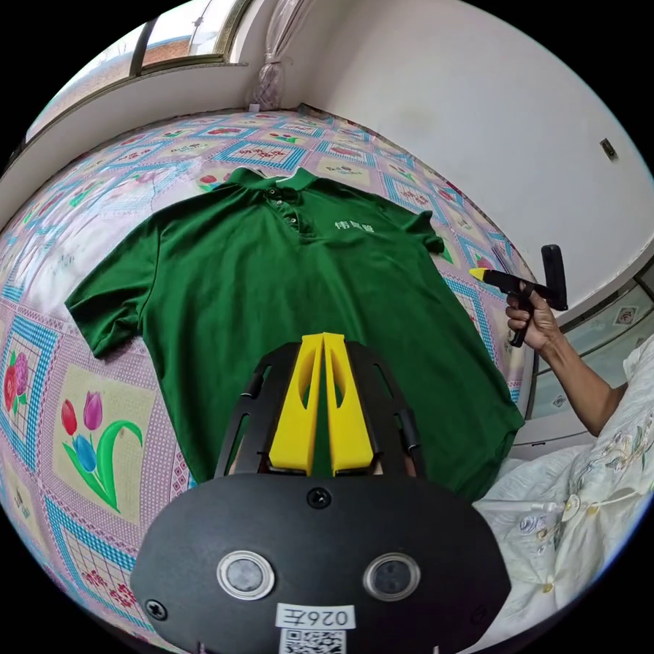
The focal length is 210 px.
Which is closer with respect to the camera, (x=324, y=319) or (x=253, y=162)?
(x=324, y=319)

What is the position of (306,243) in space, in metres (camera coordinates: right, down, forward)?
(-0.031, -0.125, 0.293)

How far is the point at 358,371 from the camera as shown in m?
0.094

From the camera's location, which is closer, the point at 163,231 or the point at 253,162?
the point at 163,231

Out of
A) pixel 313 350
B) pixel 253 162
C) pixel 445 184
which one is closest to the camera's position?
pixel 313 350

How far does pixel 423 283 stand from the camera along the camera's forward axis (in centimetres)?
33.0

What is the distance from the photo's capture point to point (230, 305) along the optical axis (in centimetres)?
21.8

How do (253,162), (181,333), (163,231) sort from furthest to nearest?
(253,162) → (163,231) → (181,333)

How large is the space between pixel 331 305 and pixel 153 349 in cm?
21.5

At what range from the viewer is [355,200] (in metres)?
0.411

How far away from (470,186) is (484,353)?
1056mm

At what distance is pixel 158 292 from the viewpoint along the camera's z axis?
0.196 metres

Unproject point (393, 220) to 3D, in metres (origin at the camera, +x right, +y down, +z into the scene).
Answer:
(0.148, -0.238, 0.412)

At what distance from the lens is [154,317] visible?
0.605 feet

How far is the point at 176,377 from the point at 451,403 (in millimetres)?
336

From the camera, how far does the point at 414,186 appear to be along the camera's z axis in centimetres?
64.6

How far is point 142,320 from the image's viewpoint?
0.177 m

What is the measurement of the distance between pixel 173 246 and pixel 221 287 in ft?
0.359

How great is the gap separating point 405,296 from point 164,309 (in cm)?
32.7

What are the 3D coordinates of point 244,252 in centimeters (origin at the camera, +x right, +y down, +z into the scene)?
(-11.2, -10.3, 25.8)

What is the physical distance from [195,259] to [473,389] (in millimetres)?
439

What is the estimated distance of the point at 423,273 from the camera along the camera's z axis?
345 mm

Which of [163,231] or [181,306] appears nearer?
[181,306]
